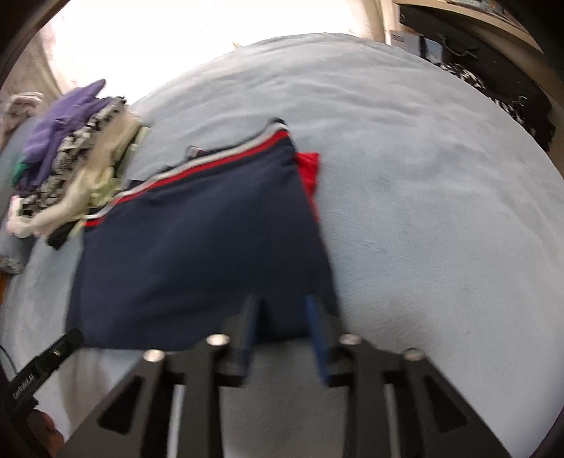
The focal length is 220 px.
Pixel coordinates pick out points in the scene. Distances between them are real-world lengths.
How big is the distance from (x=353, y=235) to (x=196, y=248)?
10.9cm

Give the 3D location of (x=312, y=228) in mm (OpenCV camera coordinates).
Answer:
(19, -9, 137)

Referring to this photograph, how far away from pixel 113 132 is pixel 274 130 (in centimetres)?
37.7

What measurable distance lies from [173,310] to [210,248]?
0.051m

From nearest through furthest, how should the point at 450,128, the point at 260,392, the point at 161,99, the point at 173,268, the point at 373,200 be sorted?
1. the point at 260,392
2. the point at 173,268
3. the point at 373,200
4. the point at 450,128
5. the point at 161,99

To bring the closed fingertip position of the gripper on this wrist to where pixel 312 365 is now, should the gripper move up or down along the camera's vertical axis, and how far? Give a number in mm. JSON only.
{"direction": "down", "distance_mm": 34}

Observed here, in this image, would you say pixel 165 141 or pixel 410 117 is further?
pixel 165 141

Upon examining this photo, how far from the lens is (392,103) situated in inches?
9.14

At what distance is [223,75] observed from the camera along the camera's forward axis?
43.5 centimetres

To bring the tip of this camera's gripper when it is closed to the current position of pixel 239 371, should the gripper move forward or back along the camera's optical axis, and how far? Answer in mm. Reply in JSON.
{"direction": "back", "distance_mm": 65}

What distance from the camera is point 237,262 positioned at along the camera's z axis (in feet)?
0.435

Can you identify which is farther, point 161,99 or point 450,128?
point 161,99

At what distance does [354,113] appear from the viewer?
9.13 inches

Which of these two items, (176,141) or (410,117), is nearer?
(410,117)

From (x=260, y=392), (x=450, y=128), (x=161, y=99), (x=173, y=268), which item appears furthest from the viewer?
(x=161, y=99)

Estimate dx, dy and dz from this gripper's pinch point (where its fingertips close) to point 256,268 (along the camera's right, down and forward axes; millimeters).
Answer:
(-18, -21, 1)

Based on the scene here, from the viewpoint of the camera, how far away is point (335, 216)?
6.28 inches

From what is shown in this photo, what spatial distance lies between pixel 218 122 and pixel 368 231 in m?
0.279

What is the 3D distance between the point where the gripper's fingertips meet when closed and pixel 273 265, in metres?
0.024

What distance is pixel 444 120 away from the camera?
7.73 inches

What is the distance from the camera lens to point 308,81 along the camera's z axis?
310 mm

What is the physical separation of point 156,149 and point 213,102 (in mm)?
152

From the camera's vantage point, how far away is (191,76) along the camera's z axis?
563 mm

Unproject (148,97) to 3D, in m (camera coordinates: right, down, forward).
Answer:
(-0.581, -0.630, 0.640)

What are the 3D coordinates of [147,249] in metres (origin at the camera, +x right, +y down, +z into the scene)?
(-0.114, 0.006, 0.156)

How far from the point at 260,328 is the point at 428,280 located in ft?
0.363

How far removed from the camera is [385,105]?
23.1 cm
